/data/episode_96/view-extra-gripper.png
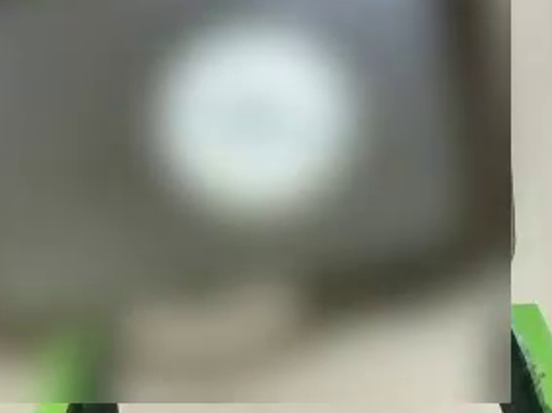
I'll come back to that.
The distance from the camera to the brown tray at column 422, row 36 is 11.6 in.
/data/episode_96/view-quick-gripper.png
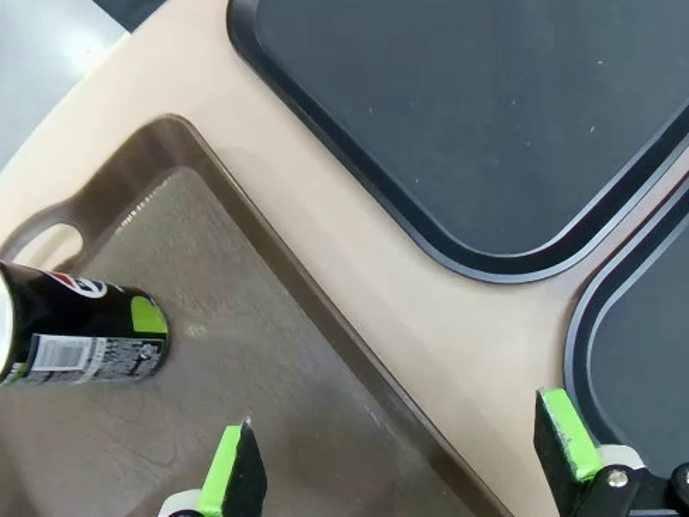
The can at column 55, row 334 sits 7.2 in from the camera.
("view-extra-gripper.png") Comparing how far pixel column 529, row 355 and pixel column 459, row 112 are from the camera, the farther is pixel column 459, row 112.
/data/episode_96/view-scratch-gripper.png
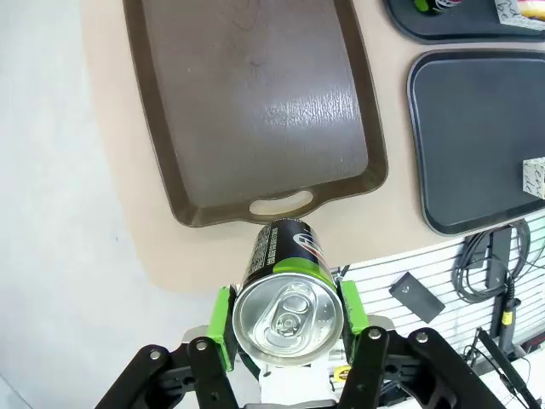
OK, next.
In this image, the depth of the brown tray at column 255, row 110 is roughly 15.0 in.
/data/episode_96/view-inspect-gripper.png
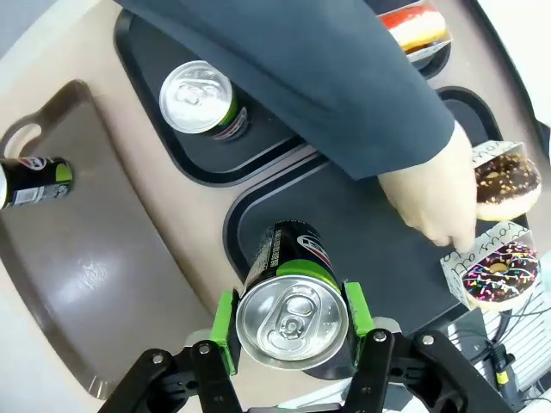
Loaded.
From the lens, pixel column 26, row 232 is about 13.9 in away.
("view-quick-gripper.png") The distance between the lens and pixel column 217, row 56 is 11.7 in.
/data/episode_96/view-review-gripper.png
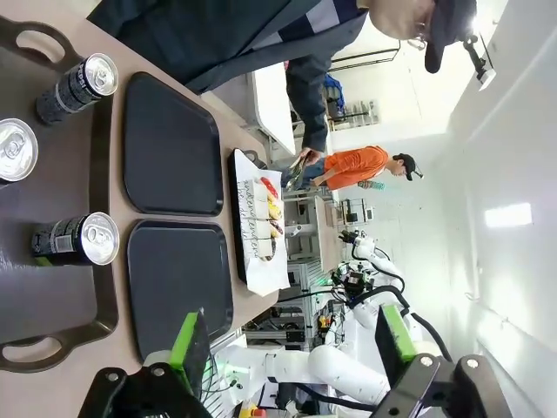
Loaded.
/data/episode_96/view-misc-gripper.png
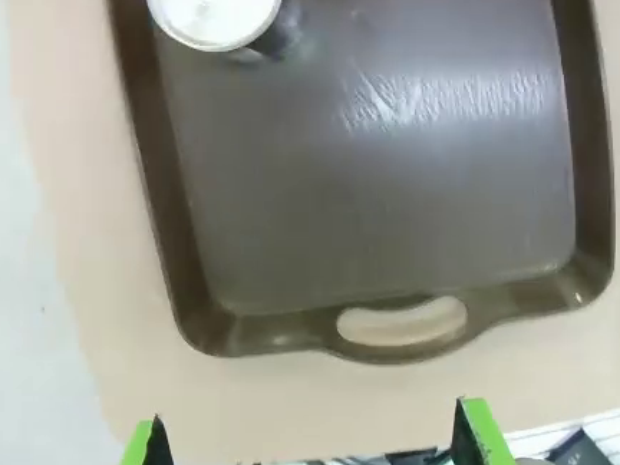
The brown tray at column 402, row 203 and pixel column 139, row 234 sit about 6.9 in from each other.
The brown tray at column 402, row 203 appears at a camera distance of 12.7 in.
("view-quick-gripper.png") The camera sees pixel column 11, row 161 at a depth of 12.9 in.
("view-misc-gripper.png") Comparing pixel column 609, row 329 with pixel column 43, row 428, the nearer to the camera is pixel column 609, row 329.
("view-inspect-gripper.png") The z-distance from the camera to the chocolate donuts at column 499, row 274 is 10.5 in.
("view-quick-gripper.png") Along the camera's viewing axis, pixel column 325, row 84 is 10.9 in out.
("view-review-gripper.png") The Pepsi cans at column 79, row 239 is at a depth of 9.8 in.
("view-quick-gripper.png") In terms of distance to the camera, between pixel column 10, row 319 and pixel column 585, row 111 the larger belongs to pixel column 585, row 111.
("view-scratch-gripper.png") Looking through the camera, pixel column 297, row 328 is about 5.2 in away.
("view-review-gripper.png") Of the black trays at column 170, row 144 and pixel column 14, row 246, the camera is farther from the black trays at column 170, row 144.
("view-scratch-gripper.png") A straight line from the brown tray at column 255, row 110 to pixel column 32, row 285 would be 62.5 in long.
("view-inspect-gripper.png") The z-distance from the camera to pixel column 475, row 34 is 11.2 in.
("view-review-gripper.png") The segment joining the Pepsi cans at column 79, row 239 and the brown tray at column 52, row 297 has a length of 5.6 in.
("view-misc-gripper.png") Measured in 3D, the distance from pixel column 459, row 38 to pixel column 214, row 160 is 6.7 in.
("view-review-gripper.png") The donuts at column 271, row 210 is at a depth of 40.7 in.
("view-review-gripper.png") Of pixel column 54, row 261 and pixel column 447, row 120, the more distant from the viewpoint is pixel column 447, row 120.
